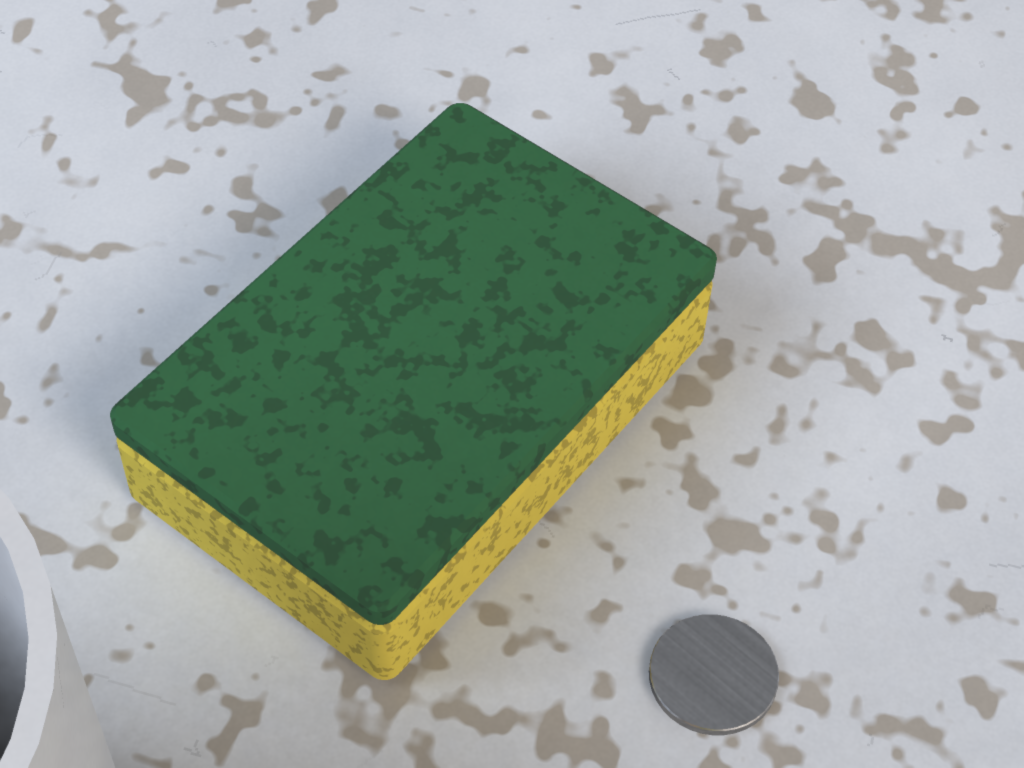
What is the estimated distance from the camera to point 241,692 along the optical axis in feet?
1.00

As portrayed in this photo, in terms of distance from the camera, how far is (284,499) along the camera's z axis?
295 mm

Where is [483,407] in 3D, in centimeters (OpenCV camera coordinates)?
(-0.5, 0.4, 30.6)

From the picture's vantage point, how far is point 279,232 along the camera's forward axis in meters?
0.36

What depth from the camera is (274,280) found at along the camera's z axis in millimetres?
320

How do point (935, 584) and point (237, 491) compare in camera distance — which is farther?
point (935, 584)

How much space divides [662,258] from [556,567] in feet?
0.18

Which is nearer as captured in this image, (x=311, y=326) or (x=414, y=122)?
(x=311, y=326)

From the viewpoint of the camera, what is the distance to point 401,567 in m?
0.29

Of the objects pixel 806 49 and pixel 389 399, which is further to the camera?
pixel 806 49

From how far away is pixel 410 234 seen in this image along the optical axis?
1.071ft

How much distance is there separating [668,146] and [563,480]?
0.09 meters

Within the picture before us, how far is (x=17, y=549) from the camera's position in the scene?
8.27 inches

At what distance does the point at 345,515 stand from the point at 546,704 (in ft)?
0.15

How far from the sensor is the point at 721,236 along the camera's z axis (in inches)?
14.20

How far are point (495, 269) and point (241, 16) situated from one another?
104 mm

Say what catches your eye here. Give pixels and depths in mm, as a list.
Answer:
- sponge (415,383): 308 mm

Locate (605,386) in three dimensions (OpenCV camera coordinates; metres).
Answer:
(0.015, 0.000, 0.312)
